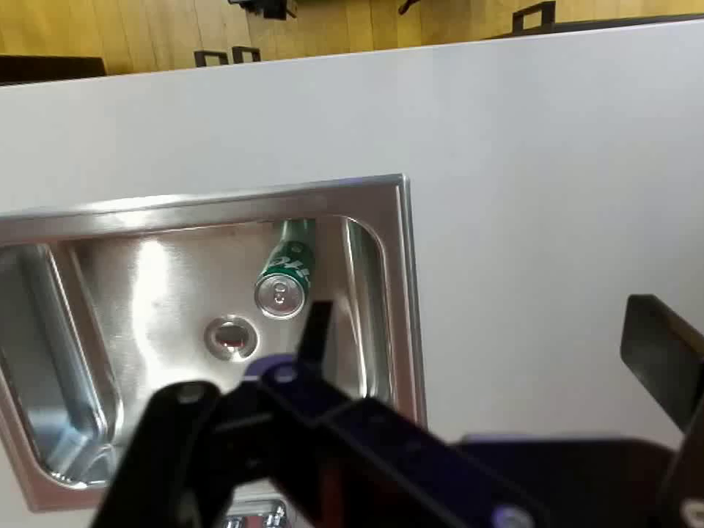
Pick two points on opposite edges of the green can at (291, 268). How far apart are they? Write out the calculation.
Physical size: about 5.1 cm
Edges: (266, 263), (311, 273)
Size in the image = sqrt((311 - 266)^2 + (273 - 263)^2) = 46 px
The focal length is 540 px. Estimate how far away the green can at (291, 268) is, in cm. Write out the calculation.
Depth = focal length * physical size / size in the image = 540 * 5.1 / 46 = 59.9 cm
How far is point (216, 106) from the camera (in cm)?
47.7
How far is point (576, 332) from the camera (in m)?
0.584
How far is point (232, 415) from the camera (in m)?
0.112
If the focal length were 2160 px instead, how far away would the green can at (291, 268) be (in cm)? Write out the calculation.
Depth = focal length * physical size / size in the image = 2160 * 5.1 / 46 = 239.5 cm
